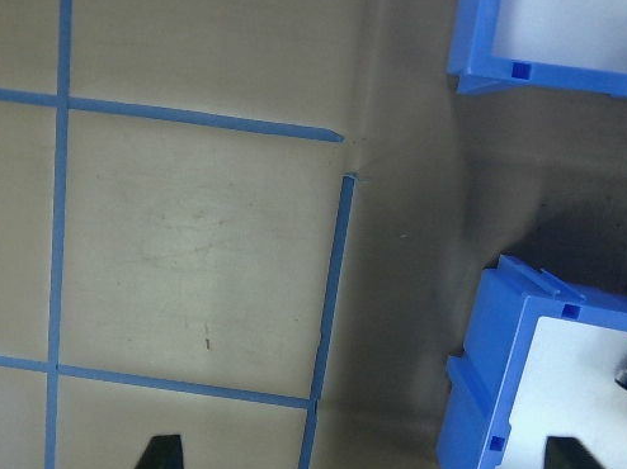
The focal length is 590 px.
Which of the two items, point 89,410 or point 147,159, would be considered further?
point 89,410

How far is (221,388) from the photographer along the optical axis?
0.528 metres

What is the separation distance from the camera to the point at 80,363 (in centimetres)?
52.9

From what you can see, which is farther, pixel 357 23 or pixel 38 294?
pixel 38 294

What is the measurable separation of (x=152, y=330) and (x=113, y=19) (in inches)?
10.34

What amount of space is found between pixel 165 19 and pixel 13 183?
0.627 feet

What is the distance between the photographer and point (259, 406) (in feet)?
1.738

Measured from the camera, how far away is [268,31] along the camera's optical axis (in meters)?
0.474

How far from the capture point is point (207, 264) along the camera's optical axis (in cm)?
50.8

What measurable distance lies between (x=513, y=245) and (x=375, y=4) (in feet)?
0.739

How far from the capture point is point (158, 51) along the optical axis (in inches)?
18.88

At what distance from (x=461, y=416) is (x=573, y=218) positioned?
18.7 centimetres

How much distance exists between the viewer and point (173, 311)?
1.696ft

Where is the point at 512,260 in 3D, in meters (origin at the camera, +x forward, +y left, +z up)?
(0.477, -0.161, -0.021)

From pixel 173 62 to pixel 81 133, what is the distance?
3.86 inches

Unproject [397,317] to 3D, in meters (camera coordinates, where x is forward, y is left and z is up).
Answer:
(0.510, -0.073, -0.073)

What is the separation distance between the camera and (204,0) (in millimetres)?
472

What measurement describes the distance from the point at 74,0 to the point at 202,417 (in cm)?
37.2

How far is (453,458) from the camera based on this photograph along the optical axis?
468 mm

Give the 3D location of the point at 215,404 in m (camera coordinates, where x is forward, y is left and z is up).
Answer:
(0.531, 0.090, -0.157)

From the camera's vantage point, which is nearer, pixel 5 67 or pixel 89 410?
pixel 5 67
